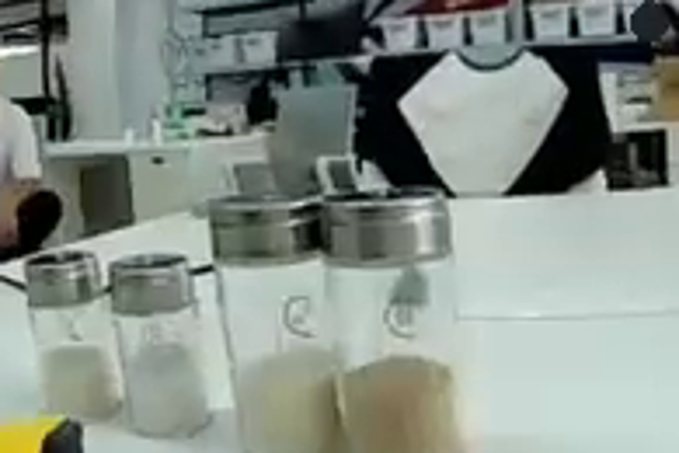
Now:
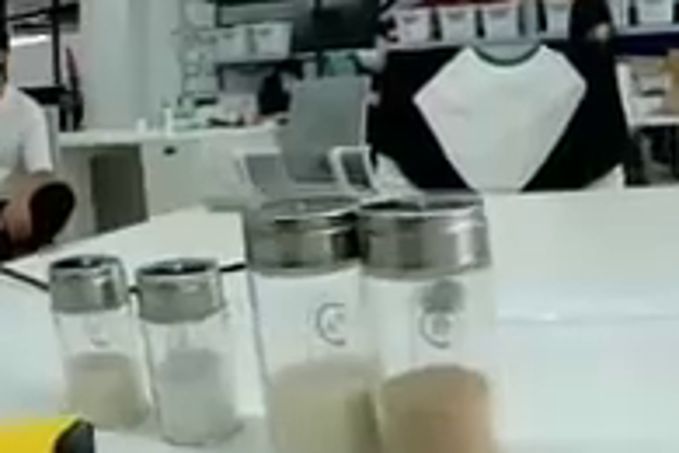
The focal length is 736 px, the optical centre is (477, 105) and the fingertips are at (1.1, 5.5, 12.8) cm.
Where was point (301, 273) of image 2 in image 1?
[266, 264]
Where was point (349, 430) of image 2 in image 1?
[315, 420]
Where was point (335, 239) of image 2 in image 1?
[299, 230]
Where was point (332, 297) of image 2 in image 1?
[298, 289]
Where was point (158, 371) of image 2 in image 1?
[129, 364]
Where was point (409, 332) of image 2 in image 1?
[373, 323]
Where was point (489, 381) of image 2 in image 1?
[451, 371]
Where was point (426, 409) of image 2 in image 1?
[389, 399]
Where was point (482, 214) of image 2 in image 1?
[444, 205]
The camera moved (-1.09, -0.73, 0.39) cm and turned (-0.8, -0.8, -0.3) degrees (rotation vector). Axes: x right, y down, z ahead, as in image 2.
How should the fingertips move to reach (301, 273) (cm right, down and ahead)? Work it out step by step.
In image 1: (266, 264)
Lens distortion: too large to triangulate
Depth by eye ≈ 28.7 cm
Right of the camera ≈ -7.1 cm
Down from the camera ≈ 6.8 cm
Offset = (right, down, depth) - fingertips = (-7.1, 6.8, 28.7) - (1.1, 5.5, 12.8) = (-8.2, 1.3, 15.9) cm
Would the fingertips close on that exact spot? no
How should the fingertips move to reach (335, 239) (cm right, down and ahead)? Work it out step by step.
In image 1: (299, 230)
Lens distortion: too large to triangulate
Depth by eye ≈ 29.2 cm
Right of the camera ≈ -5.8 cm
Down from the camera ≈ 5.5 cm
Offset = (right, down, depth) - fingertips = (-5.8, 5.5, 29.2) - (1.1, 5.5, 12.8) = (-6.9, 0.0, 16.4) cm
Would the fingertips close on that exact spot? no
